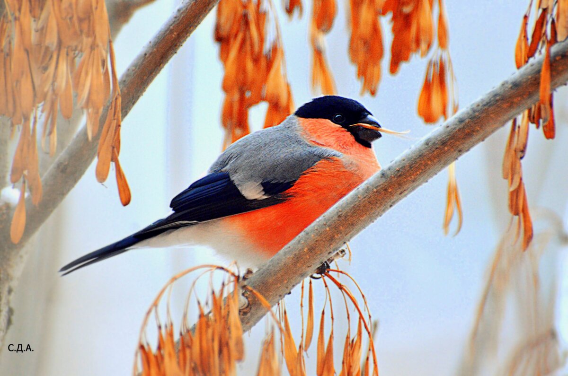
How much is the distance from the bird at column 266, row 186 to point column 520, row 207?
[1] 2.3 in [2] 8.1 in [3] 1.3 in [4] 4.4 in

[4]

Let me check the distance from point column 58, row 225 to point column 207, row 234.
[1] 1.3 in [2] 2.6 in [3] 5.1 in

[3]

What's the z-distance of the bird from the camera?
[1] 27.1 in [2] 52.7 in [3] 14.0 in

[3]

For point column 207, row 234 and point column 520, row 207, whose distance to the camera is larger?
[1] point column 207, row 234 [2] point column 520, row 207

[1]

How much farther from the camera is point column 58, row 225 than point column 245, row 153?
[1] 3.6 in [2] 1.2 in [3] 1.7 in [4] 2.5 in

[1]

